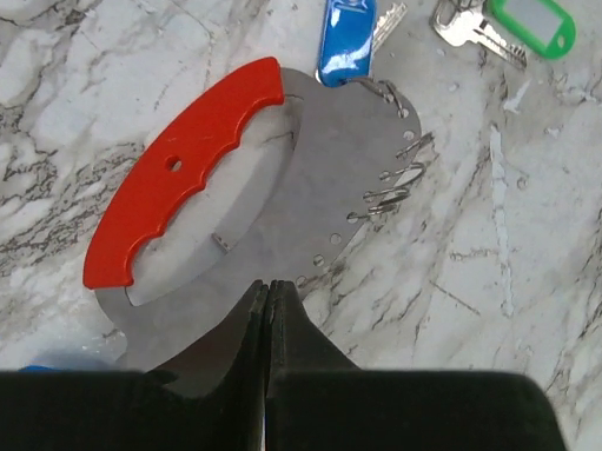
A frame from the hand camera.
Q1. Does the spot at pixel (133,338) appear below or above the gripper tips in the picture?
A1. below

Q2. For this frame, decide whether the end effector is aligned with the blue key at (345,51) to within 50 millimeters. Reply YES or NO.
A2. YES

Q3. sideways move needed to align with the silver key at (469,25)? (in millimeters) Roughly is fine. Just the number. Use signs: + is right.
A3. 89

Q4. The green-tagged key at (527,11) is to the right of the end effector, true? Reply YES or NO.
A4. YES

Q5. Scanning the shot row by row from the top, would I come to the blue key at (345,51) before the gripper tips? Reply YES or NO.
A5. YES

